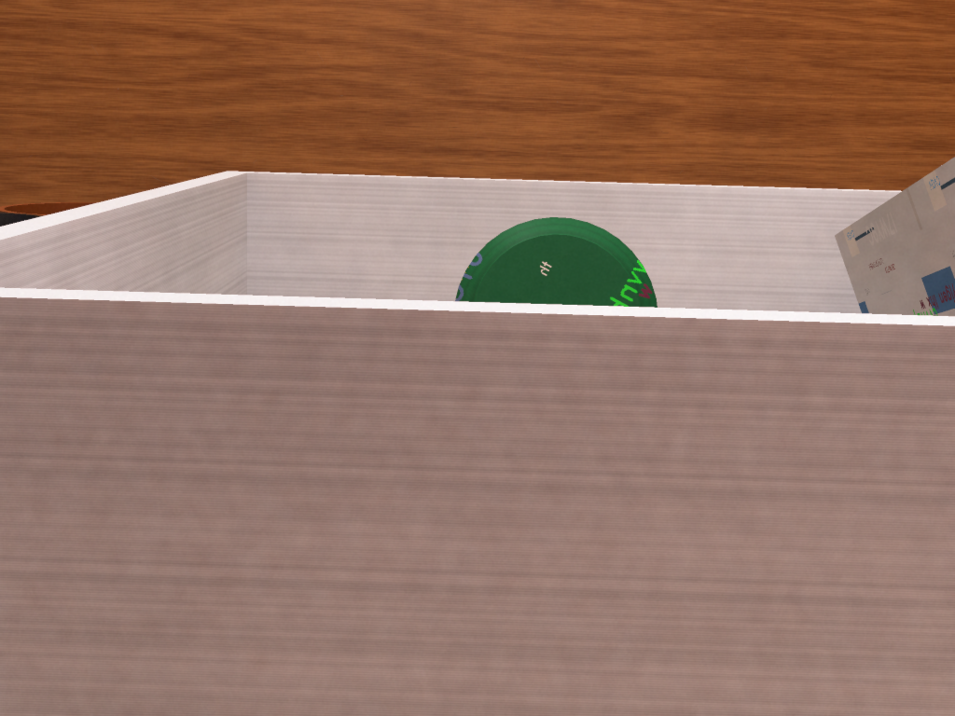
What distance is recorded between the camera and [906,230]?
0.470 meters

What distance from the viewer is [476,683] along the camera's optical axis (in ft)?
0.747

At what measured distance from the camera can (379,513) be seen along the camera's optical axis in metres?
0.223

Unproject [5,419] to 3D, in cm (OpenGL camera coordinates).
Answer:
(-7.6, -1.0, -22.0)

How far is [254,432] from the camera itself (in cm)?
22.0

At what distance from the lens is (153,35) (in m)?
0.929

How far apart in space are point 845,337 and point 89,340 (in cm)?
11.9

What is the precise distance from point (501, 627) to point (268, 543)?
4.1 cm

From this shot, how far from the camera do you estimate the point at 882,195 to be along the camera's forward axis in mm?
599

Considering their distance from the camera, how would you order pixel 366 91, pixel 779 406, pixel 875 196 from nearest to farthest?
pixel 779 406 < pixel 875 196 < pixel 366 91

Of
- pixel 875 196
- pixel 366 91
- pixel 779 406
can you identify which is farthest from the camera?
pixel 366 91

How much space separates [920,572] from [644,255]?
0.390 metres

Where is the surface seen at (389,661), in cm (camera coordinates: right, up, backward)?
(-1.5, -5.0, -22.7)

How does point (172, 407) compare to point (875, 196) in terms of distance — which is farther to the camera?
point (875, 196)

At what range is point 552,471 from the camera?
0.725ft

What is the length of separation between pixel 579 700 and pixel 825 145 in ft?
2.713

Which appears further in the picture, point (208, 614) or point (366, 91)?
point (366, 91)

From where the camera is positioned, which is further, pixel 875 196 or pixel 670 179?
pixel 670 179

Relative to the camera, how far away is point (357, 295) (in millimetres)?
609

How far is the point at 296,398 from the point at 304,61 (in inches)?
29.85

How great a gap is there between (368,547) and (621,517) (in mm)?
41

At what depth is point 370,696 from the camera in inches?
8.99

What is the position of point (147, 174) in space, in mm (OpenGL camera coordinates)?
(-226, 126, -945)
